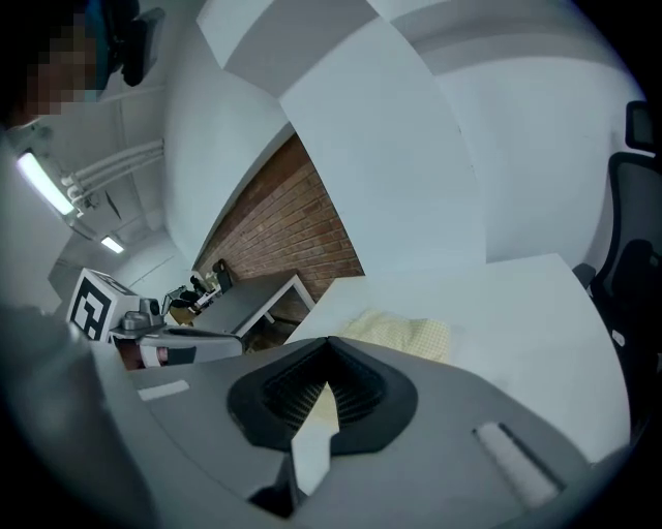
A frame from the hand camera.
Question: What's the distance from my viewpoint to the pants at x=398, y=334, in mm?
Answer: About 312 mm

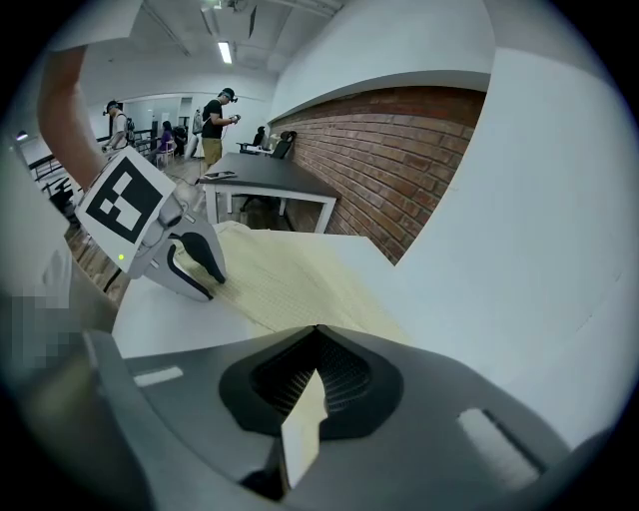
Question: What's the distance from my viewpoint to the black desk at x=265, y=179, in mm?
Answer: About 778 mm

